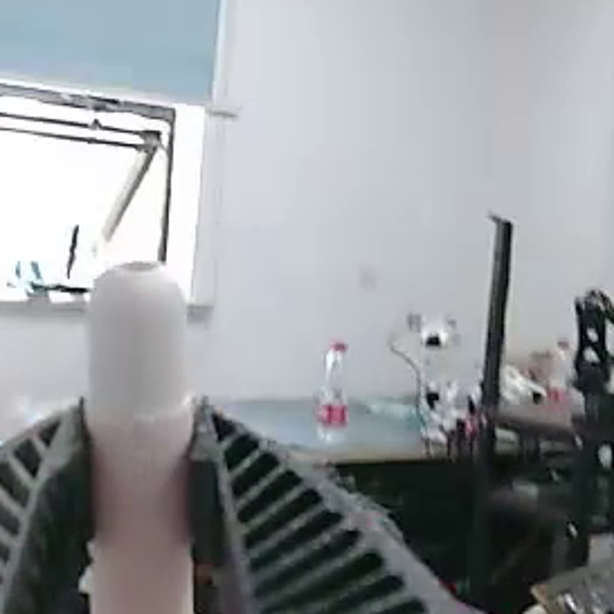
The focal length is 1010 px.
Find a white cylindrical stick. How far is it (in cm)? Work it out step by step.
Location: (136, 360)
Edge pixels: (95, 513), (185, 513)
Apparent size = 185 - 95 = 90 px
Physical size ≈ 1.1 cm
Distance from the camera = focal length · physical size / apparent size = 1010 · 1.1 / 90 = 12.3 cm
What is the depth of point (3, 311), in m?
2.426
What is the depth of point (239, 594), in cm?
9.8
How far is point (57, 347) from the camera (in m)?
2.480
